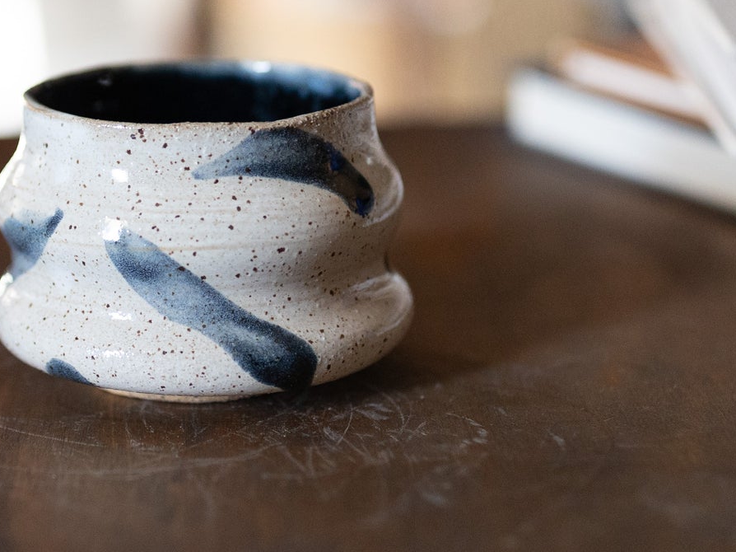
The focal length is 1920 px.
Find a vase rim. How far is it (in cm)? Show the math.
Pixel: (197, 92)
Edge pixels: (23, 96), (373, 92)
Span in the image = √((373 − 23)² + (96 − 92)²) = 350 px
Physical span ≈ 8.6 cm
Depth = focal length × physical span ÷ span in the image = 1920 × 8.6 ÷ 350 = 47.2 cm
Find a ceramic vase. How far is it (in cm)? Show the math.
Pixel: (199, 230)
Edge pixels: (0, 226), (392, 230)
Span in the image = √((392 − 0)² + (230 − 226)²) = 392 px
Physical span ≈ 8.4 cm
Depth = focal length × physical span ÷ span in the image = 1920 × 8.4 ÷ 392 = 41.1 cm
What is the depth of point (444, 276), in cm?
51.3
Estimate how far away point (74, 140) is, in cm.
41.2
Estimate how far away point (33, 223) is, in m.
0.419
